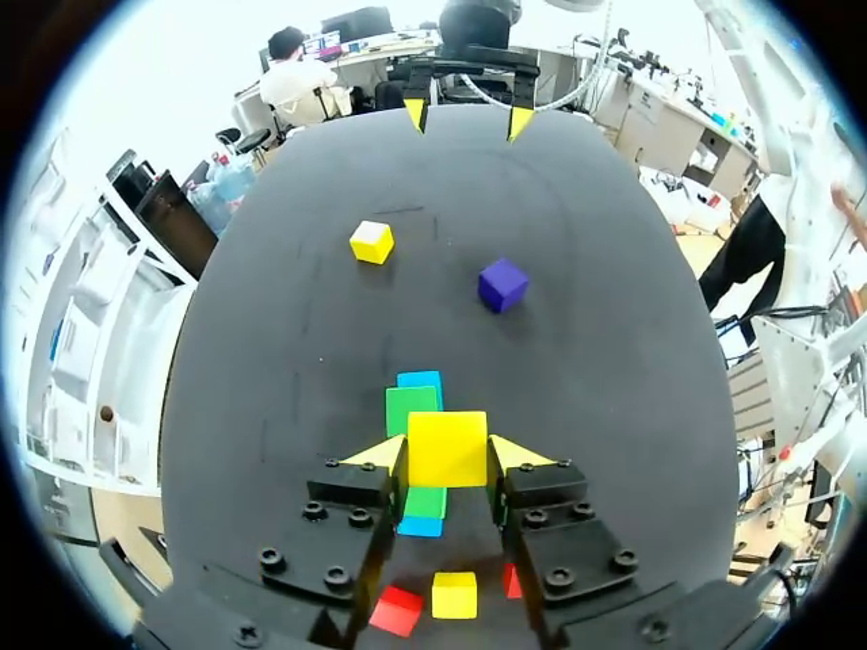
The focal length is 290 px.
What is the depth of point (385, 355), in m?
0.242
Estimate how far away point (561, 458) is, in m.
0.199
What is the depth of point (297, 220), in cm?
32.6
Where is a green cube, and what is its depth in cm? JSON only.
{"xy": [401, 400], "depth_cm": 16.5}
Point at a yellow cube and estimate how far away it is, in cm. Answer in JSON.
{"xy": [447, 440], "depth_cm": 10.5}
